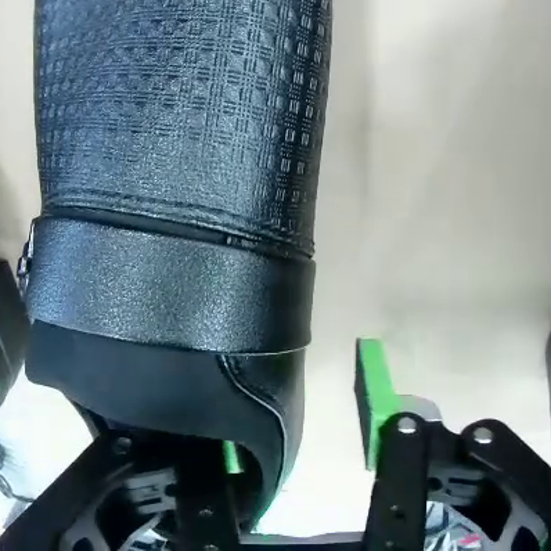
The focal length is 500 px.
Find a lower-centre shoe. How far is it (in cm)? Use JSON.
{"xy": [184, 7], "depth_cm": 9.3}
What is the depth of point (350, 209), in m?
0.176
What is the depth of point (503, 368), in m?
0.213
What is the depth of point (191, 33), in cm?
9.4
